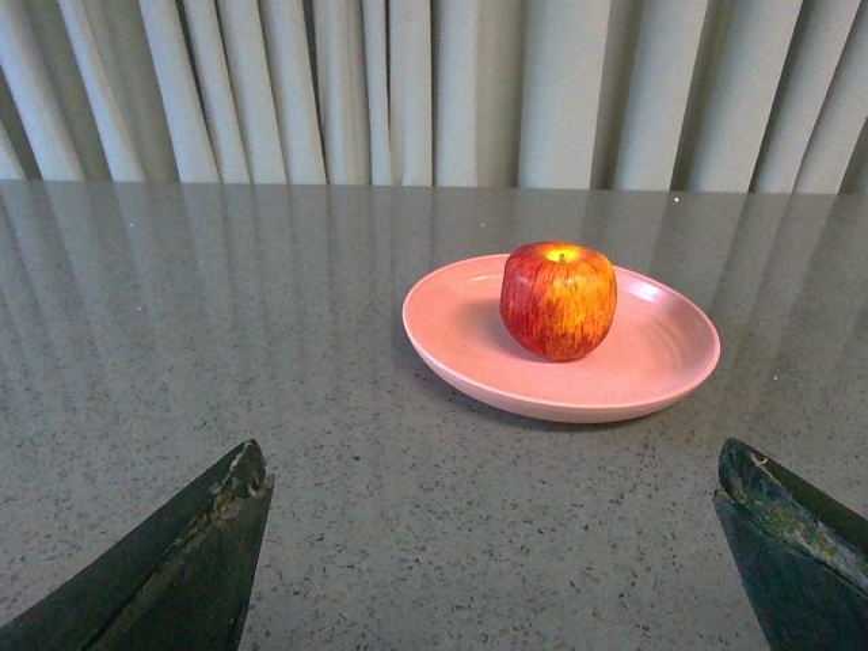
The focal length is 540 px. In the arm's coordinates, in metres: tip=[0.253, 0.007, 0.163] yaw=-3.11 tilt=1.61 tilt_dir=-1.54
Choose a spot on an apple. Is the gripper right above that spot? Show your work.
Apple: at (556, 299)
Going straight down, the gripper lands: below the picture
Error right in the picture ≈ 0.059 m
Error up in the picture ≈ 0.186 m
Picture right, in the arm's axes = (cos(yaw), sin(yaw)) = (cos(-3.11), sin(-3.11)) = (-1.000, -0.032)
Picture up, in the arm's axes = (-sin(yaw), cos(yaw)) = (0.032, -1.000)
Move = error right * picture right + error up * picture up = 0.059 * (-1.000, -0.032) + 0.186 * (0.032, -1.000) = (-0.053, -0.188) m
New position = tip + move = (0.253, 0.007) + (-0.053, -0.188) = (0.200, -0.181) m
Length of the move = sqrt((-0.053)^2 + (-0.188)^2) = 0.195 m
Lined up (within 0.02 m)? 0.195 >= 0.02, so no
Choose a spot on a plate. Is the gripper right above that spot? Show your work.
Plate: at (653, 365)
Going straight down, the gripper lands: below the picture
Error right in the picture ≈ 0.128 m
Error up in the picture ≈ 0.202 m
Picture right, in the arm's axes = (cos(yaw), sin(yaw)) = (cos(-3.11), sin(-3.11)) = (-1.000, -0.032)
Picture up, in the arm's axes = (-sin(yaw), cos(yaw)) = (0.032, -1.000)
Move = error right * picture right + error up * picture up = 0.128 * (-1.000, -0.032) + 0.202 * (0.032, -1.000) = (-0.122, -0.206) m
New position = tip + move = (0.253, 0.007) + (-0.122, -0.206) = (0.131, -0.199) m
Length of the move = sqrt((-0.122)^2 + (-0.206)^2) = 0.239 m
Lined up (within 0.02 m)? 0.239 >= 0.02, so no
